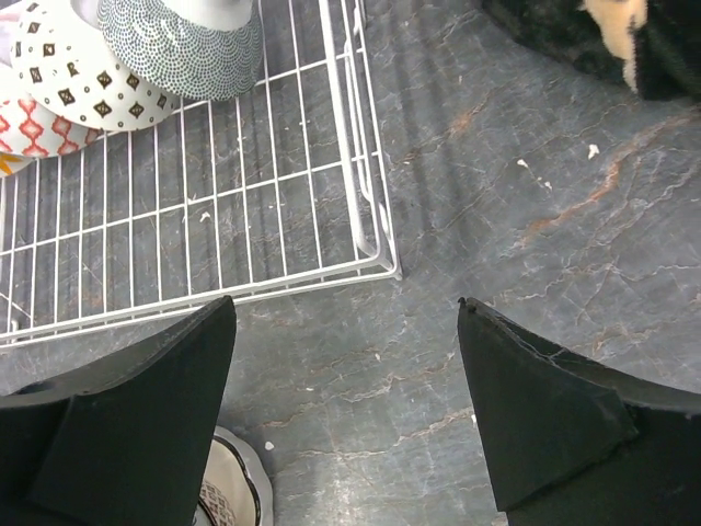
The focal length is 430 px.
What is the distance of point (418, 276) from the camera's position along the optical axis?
0.322 metres

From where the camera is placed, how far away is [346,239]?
1.122ft

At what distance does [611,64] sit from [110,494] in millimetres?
306

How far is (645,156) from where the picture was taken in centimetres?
29.1

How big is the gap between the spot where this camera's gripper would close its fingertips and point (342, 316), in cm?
18.5

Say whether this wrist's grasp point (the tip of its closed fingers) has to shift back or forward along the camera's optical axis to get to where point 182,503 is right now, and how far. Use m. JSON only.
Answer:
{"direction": "back", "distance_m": 0.047}

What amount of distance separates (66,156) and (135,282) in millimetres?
171

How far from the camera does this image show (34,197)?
0.447 metres

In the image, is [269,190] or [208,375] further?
[269,190]

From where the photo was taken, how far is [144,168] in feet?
1.353

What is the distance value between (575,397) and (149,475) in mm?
82

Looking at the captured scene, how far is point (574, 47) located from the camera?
253 millimetres

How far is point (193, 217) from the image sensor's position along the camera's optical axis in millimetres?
387

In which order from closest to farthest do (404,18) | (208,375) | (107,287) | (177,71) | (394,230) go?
(208,375) < (177,71) < (394,230) < (404,18) < (107,287)

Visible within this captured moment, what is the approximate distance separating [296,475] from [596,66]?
0.347 metres

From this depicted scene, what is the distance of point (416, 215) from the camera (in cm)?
33.0

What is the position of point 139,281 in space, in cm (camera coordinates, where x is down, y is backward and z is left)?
(1.5, -39.2, 19.4)

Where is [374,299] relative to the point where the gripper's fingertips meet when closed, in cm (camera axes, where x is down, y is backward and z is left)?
(1.0, -17.9, -2.0)

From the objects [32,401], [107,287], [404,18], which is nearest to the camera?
[32,401]

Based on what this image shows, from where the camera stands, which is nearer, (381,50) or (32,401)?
(32,401)

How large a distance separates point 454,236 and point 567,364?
0.236 metres

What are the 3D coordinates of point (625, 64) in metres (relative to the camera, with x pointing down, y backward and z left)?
(-0.103, -0.217, -0.141)

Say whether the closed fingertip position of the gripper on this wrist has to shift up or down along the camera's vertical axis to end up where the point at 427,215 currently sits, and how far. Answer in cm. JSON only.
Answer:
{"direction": "up", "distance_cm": 5.4}

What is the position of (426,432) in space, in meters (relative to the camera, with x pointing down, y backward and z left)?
(0.119, -0.302, -0.054)

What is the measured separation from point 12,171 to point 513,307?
0.442m

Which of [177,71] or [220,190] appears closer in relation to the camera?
[177,71]

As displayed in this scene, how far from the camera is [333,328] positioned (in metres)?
0.334
